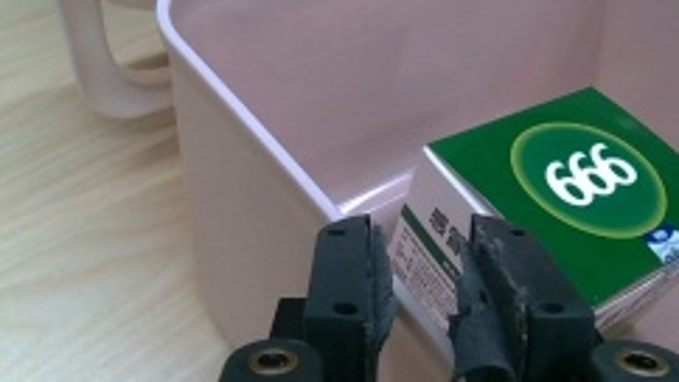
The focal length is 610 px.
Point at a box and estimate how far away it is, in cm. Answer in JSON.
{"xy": [562, 167], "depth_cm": 21.4}
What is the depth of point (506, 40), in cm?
27.3
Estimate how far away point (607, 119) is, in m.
0.234
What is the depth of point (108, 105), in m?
0.259
